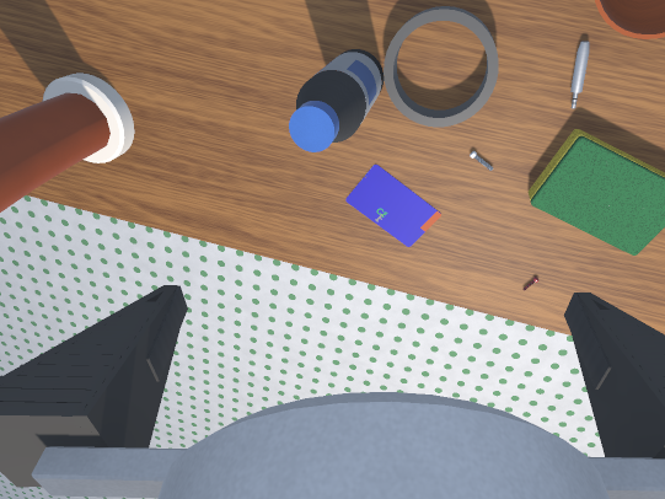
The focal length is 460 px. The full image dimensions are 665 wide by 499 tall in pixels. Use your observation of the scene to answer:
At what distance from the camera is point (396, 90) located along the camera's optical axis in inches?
15.10

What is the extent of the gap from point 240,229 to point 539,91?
33.8 cm

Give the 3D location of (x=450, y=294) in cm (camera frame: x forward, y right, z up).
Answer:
(51.2, 13.3, -5.0)

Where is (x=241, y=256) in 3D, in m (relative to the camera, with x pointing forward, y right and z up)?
(1.406, -0.269, -0.020)

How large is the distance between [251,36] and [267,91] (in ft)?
0.16

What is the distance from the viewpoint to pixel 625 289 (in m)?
0.46

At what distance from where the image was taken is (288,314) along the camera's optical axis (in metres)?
1.49

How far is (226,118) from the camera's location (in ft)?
1.52

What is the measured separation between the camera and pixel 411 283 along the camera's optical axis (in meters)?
0.52

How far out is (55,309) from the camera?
1.76 m

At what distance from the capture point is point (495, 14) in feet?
1.17

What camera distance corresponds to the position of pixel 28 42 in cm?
47.2
